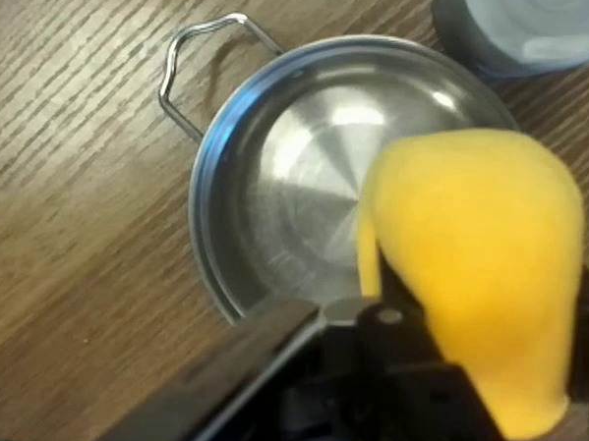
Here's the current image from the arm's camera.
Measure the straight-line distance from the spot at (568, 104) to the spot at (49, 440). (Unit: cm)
21.5

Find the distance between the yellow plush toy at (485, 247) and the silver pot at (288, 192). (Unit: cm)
10.1

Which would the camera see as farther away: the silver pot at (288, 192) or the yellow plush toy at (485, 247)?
silver pot

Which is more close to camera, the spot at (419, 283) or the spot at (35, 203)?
spot at (419, 283)

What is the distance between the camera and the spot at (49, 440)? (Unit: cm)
26.8

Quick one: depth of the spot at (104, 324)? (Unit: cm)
25.8

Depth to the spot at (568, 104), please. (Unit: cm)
22.9

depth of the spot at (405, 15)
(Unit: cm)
22.9

